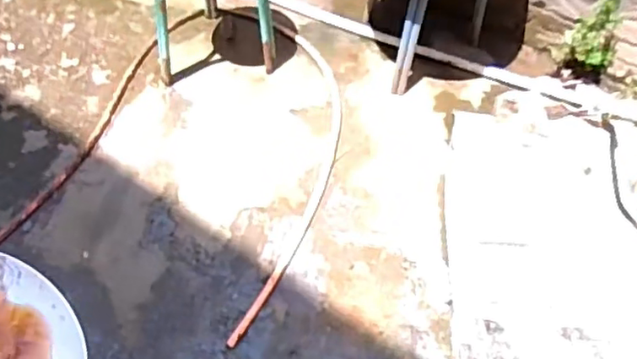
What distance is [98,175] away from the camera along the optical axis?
5.414 ft

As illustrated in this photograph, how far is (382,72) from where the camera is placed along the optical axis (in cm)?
190.1

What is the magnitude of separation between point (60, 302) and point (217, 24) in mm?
1720

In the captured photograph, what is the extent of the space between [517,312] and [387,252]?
0.330 metres

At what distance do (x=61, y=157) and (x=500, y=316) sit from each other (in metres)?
1.238

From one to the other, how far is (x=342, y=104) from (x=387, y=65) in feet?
0.661

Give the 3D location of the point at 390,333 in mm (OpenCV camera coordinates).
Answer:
(165, 363, 1434)

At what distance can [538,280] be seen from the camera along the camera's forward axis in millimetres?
1529

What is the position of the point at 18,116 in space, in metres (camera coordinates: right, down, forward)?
(-0.900, -0.191, 1.740)

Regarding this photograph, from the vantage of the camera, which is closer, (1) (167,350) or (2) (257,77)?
(1) (167,350)

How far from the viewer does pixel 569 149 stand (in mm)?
1732

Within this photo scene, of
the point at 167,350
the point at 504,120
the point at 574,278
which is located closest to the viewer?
the point at 167,350

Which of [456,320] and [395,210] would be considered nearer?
[456,320]

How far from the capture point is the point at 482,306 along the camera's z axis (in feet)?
4.863

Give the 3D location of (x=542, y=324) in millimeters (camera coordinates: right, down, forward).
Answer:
(515, 341, 1465)

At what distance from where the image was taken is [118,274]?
1478 mm

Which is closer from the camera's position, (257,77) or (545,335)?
(545,335)

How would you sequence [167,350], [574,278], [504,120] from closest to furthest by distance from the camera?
[167,350] → [574,278] → [504,120]

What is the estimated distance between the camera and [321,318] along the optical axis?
1452mm

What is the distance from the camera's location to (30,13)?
2.000 metres

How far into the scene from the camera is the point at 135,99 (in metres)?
1.813

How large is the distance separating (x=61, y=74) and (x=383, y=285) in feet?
3.935

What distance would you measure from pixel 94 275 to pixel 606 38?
1499mm
